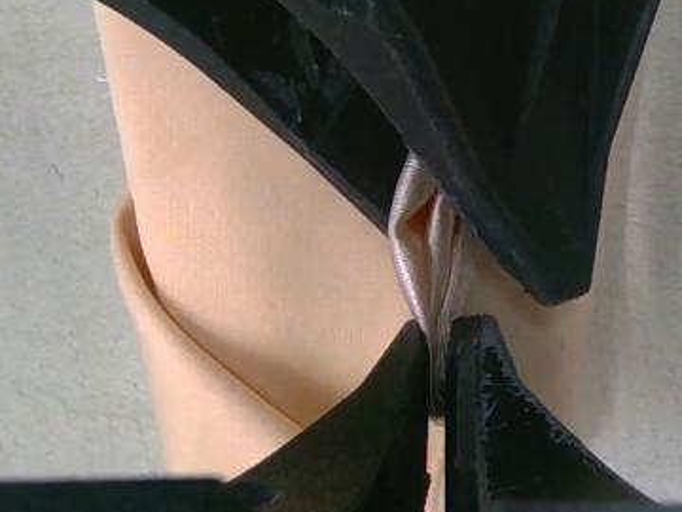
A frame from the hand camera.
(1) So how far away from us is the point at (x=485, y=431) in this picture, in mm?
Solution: 94mm
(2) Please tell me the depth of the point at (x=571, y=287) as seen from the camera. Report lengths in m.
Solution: 0.139m
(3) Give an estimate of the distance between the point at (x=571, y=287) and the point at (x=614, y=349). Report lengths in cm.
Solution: 4.7cm
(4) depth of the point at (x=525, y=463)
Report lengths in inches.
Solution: 3.3in
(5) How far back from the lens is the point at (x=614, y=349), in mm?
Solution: 178mm
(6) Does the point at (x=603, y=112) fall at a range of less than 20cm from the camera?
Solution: Yes
